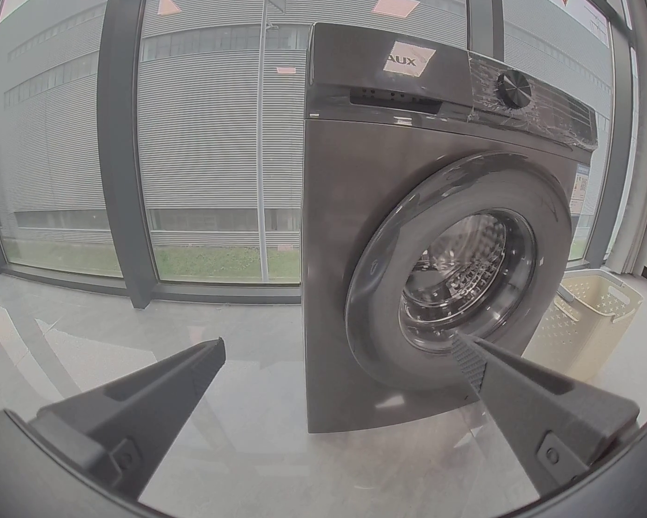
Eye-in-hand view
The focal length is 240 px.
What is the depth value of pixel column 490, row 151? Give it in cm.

Approx. 27.6 cm

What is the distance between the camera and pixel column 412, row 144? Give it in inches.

Approx. 10.5 in

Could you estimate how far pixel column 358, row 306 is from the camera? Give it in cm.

Approx. 32.8 cm

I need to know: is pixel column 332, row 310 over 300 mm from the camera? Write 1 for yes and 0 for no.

1

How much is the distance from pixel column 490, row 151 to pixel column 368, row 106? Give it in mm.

Approx. 195 mm

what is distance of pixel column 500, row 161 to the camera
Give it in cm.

Approx. 28.7 cm

